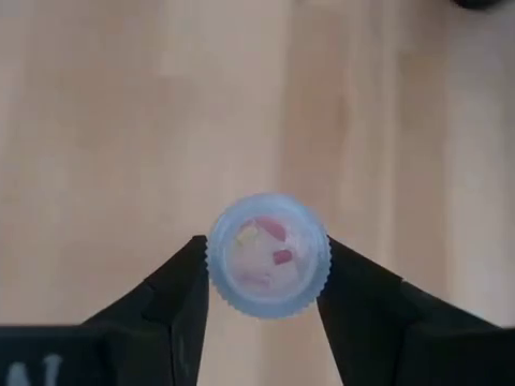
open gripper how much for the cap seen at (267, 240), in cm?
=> About 3 cm, judging by the image.
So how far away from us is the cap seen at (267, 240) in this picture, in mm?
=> I'd estimate 84 mm.
